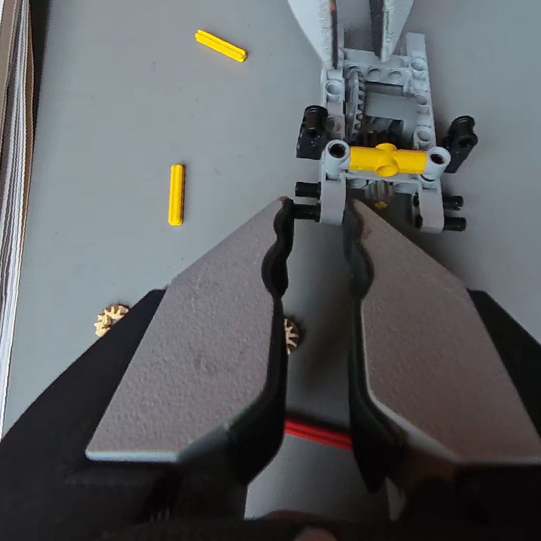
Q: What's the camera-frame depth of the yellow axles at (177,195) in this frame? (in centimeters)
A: 16.8 cm
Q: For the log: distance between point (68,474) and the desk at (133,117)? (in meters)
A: 0.149 m
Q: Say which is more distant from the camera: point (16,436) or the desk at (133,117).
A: the desk at (133,117)
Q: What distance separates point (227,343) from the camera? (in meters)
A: 0.085 m
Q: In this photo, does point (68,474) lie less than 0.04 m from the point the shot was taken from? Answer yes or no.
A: no
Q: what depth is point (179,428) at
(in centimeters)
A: 7.1 cm
